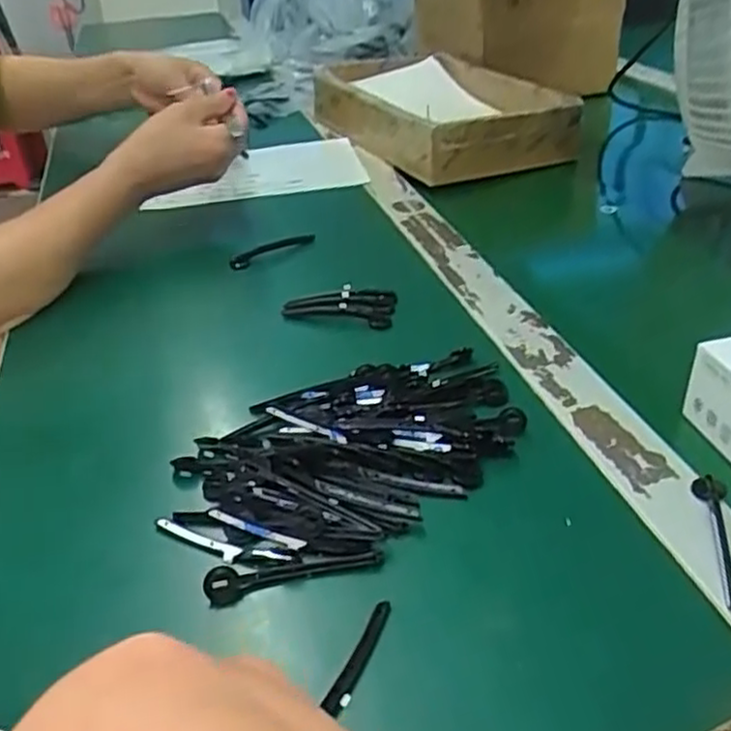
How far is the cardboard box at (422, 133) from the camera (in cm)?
77.8
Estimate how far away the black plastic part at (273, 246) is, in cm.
57.3
